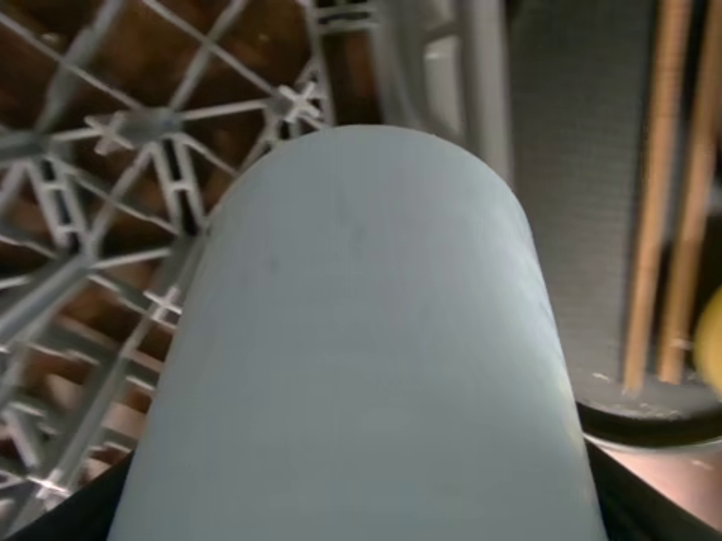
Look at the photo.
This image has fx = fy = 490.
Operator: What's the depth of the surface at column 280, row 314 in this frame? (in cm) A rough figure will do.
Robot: About 7 centimetres from the camera.
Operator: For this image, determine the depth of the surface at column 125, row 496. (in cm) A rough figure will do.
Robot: 6 centimetres or so.
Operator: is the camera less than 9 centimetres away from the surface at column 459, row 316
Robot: yes
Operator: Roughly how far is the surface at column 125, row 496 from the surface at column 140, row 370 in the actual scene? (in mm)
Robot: The distance is about 194 millimetres.
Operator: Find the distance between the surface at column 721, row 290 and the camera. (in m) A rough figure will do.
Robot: Its depth is about 0.30 metres.
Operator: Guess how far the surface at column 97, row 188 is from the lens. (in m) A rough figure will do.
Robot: Close to 0.21 metres.
